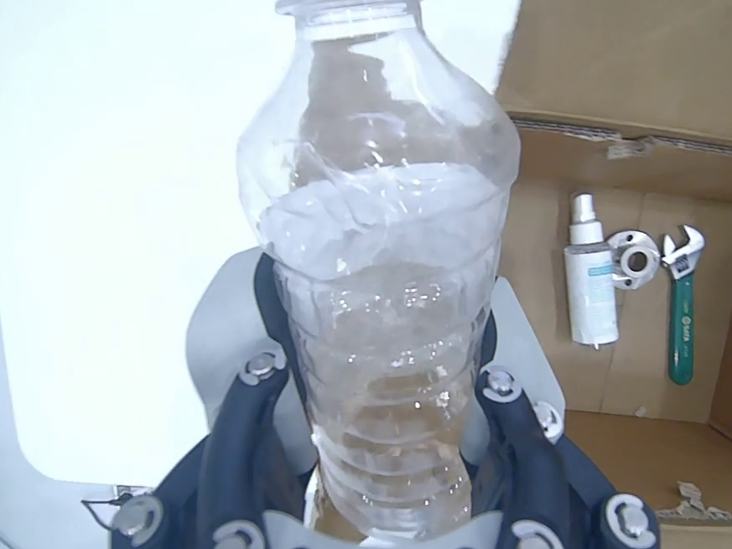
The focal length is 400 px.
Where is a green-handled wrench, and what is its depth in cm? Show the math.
Position in the image: (680, 261)
Opposite edges: (671, 380), (685, 225)
Span in pixels = √((685 − 671)² + (380 − 225)²) = 156 px
True span ≈ 12.8 cm
Distance from the camera = focal length × true span ÷ span in pixels = 400 × 12.8 ÷ 156 = 32.8 cm
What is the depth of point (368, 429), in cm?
11.9
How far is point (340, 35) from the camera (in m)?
0.077
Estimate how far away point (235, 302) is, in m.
0.105
